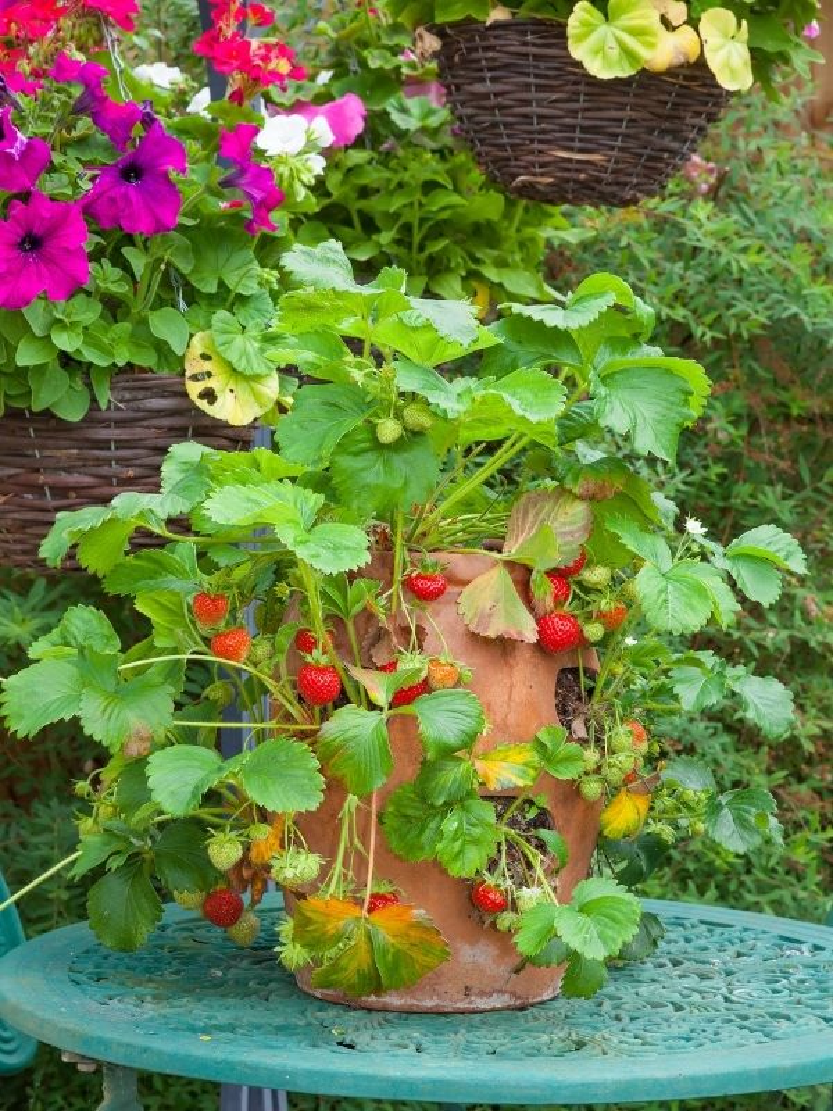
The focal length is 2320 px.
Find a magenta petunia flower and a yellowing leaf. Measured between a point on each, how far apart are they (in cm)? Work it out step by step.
Magenta petunia flower: at (140, 186), depth ≈ 173.6 cm
Yellowing leaf: at (225, 385), depth ≈ 179.9 cm
Gap across the image ≈ 15.6 cm
Depth gap = 179.9 - 173.6 = 6.3 cm
Straight-line distance = √(gap across the image² + depth gap²) = √(15.6² + 6.3²) = 16.8 cm
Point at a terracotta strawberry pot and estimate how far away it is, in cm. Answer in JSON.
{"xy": [428, 882], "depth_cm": 150.6}
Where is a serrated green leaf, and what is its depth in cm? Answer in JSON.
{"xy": [124, 907], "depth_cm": 156.5}
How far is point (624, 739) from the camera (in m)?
1.551
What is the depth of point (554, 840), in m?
1.512
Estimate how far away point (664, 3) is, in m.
2.001
